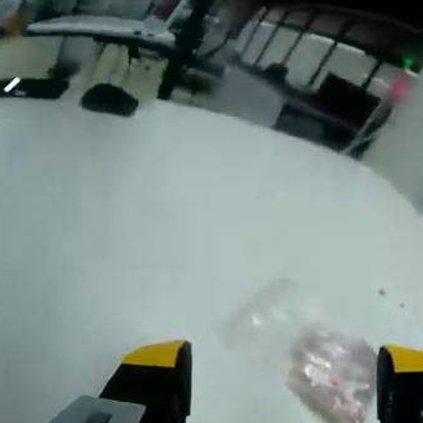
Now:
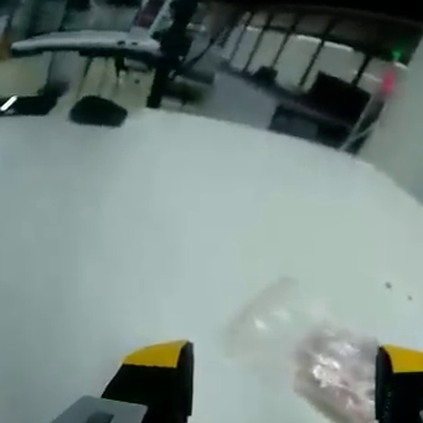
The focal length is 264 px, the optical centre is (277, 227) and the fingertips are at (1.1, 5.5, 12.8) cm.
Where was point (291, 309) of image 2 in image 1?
[287, 309]
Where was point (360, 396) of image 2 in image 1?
[347, 396]
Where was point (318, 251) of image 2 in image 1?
[316, 253]
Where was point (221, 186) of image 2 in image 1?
[227, 183]
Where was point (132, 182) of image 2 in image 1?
[140, 174]
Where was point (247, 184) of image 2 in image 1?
[252, 182]
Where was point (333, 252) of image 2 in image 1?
[331, 255]
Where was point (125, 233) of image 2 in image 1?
[132, 224]
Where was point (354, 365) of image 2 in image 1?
[344, 366]
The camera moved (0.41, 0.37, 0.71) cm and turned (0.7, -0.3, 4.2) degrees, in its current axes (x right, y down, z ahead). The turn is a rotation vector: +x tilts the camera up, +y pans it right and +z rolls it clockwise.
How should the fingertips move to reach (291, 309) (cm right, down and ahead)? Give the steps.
Match in image 1: (287, 309)
Lens distortion: small
With the camera's turn undone = (287, 309) rotated by (-0.7, 0.3, -4.2) degrees = (295, 312)
Shift in x = 295 − 291 = 4 px, too small to triangulate
Depth by eye ≈ 20.3 cm
Right of the camera ≈ 1.2 cm
Down from the camera ≈ 6.6 cm
From the fingertips = (right, down, depth) − fingertips = (1.2, 6.6, 20.3) − (1.1, 5.5, 12.8) = (0.1, 1.1, 7.5) cm
Is that point where the fingertips would close? no
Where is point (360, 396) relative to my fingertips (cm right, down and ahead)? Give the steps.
Match in image 1: (347, 396)
Lens distortion: too large to triangulate
Depth by eye ≈ 14.2 cm
Right of the camera ≈ 5.5 cm
Down from the camera ≈ 11.2 cm
From the fingertips = (right, down, depth) − fingertips = (5.5, 11.2, 14.2) − (1.1, 5.5, 12.8) = (4.4, 5.7, 1.4) cm
Is that point where the fingertips would close? no
